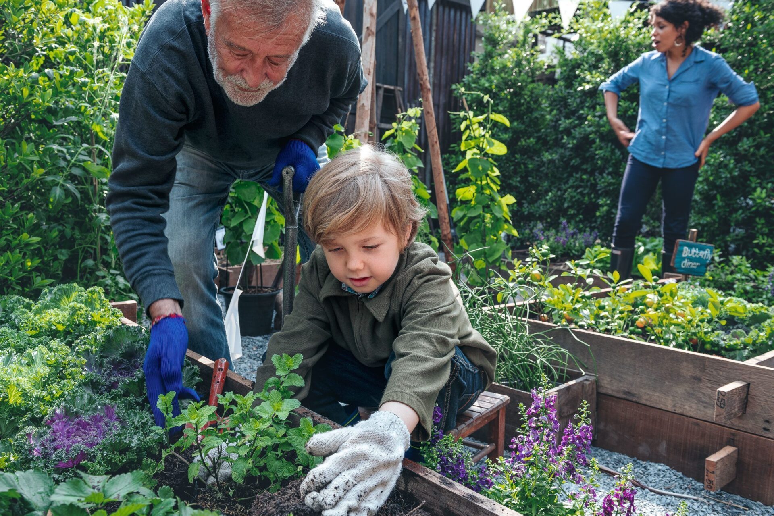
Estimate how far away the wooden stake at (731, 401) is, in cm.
181.2
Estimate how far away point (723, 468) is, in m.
1.799
